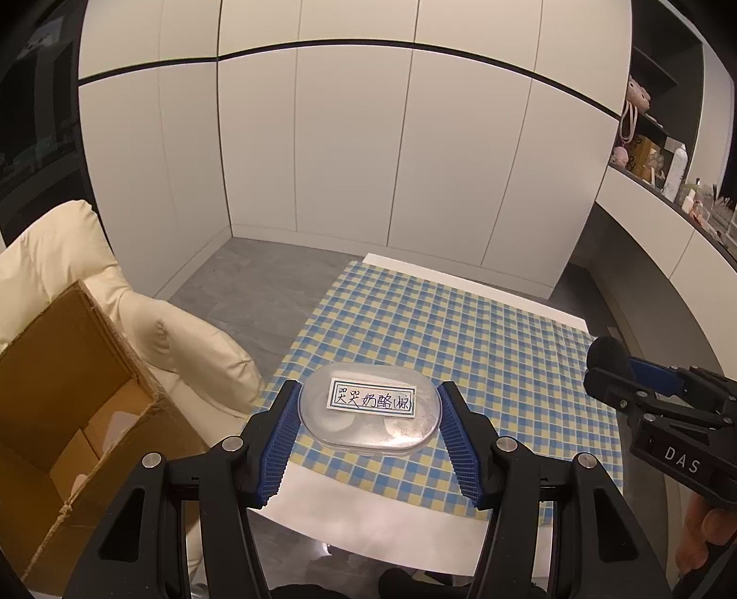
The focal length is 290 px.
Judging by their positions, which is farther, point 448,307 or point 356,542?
point 448,307

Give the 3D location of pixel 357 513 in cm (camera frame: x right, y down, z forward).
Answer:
(-1.2, 23.9, 26.0)

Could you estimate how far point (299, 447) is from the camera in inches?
12.42

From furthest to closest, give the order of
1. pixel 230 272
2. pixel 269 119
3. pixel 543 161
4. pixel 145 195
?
pixel 230 272 → pixel 269 119 → pixel 543 161 → pixel 145 195

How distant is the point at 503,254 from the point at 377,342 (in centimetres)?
107.4

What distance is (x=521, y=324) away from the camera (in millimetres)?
519

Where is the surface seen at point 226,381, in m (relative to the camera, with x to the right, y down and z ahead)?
(-0.192, 0.109, 0.346)

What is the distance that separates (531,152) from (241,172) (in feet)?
4.440

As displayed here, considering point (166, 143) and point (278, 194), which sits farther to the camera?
point (278, 194)

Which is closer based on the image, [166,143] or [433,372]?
[433,372]

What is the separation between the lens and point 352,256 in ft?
4.800

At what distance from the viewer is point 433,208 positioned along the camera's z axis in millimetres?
1223

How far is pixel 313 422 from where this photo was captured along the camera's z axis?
0.108 meters

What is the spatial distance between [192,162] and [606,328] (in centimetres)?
230.4

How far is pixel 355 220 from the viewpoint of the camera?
1349 mm

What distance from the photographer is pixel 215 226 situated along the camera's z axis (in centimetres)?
136.9

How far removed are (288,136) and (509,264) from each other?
1.205 meters

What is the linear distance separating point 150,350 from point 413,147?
1128 mm

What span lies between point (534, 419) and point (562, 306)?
4.198 feet

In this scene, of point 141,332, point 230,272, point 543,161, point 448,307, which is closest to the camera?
point 141,332

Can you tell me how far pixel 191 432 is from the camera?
21.5 centimetres

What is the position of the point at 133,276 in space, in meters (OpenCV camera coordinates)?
(-0.940, -0.106, 0.882)

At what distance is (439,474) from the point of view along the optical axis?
302mm
